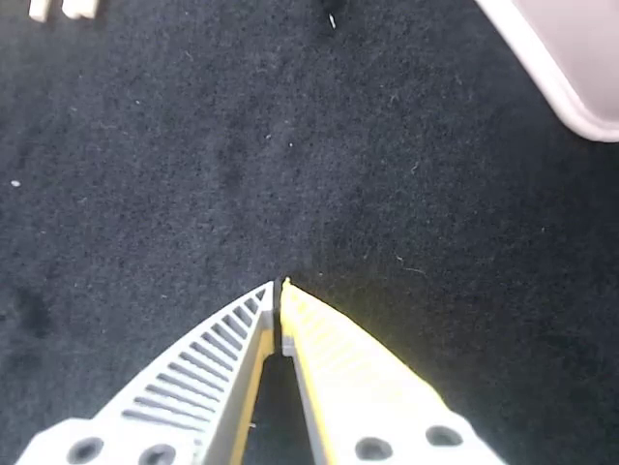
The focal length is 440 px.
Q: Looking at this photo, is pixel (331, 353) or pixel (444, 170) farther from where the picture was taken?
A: pixel (444, 170)
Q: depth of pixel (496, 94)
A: 0.142 meters
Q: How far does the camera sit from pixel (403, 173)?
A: 0.140 meters
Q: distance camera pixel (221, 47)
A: 0.143 meters
